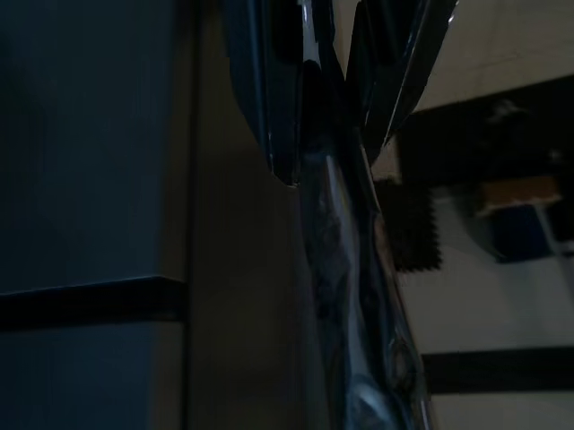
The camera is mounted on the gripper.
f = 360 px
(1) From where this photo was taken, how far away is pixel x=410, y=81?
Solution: about 3 inches
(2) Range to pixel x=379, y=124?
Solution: about 3 inches
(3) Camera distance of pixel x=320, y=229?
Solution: about 3 inches
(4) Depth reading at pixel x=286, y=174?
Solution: about 3 inches
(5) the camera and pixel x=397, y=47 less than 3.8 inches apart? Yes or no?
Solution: yes
